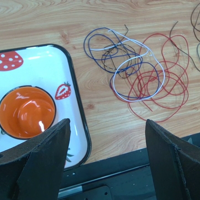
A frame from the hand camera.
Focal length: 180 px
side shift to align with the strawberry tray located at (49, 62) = left 130 mm
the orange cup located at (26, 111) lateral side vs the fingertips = left
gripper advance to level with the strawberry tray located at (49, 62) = 234 mm
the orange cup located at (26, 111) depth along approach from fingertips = 130 mm
